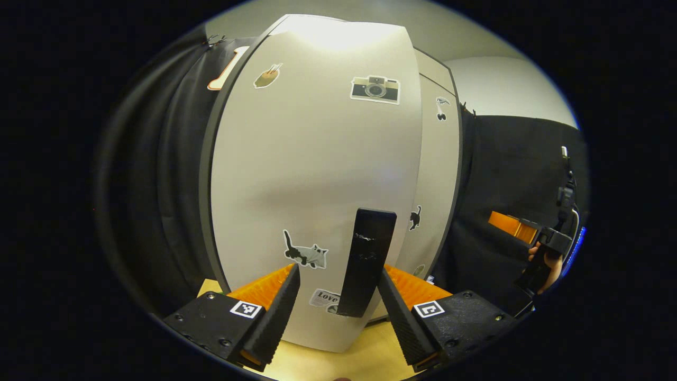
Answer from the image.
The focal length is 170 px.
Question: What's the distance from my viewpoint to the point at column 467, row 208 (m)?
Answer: 0.695 metres.

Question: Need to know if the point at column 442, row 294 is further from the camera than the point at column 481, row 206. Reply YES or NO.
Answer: NO.

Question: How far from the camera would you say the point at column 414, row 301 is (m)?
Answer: 0.074 metres.

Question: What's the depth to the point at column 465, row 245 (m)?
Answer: 0.650 metres.

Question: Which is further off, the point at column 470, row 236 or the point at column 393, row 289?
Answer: The point at column 470, row 236.

